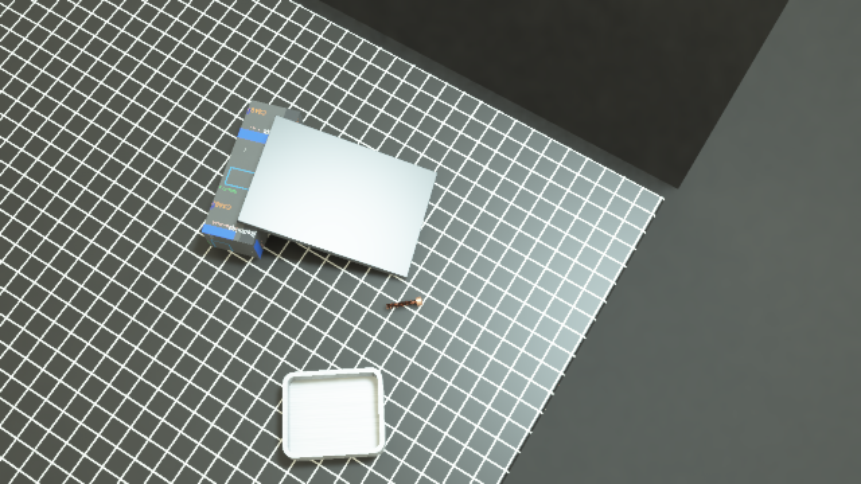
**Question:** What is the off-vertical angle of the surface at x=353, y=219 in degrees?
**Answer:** ~75°

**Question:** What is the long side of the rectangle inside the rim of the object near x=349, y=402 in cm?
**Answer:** ~7.5 cm

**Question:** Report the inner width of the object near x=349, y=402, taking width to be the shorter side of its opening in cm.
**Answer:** ~6.3 cm

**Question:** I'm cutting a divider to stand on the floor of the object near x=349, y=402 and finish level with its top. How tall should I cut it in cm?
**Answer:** ~1.5 cm

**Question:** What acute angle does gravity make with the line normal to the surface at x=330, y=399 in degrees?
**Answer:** ~0°

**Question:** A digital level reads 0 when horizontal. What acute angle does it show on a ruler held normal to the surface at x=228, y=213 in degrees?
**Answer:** ~90°

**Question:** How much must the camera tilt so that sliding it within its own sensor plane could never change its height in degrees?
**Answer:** ~20°

